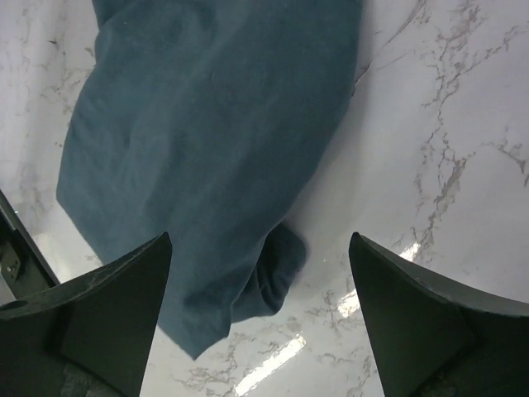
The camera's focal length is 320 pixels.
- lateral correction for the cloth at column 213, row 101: left
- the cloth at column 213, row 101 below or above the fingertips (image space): above
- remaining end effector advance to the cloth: 9.1 centimeters
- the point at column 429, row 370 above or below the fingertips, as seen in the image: below
